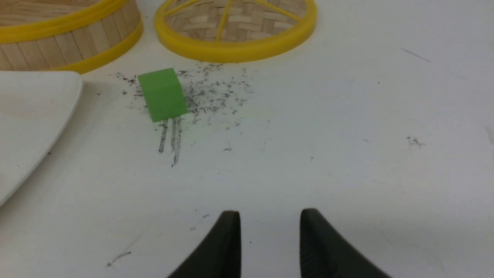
Operator: Compared with the green cube at (161, 94), is the plate at (34, 116) further right or left in the photo?
Robot: left
Operator: Does the green cube at (161, 94) have a width larger than 7.6 cm? True or false?
Robot: false
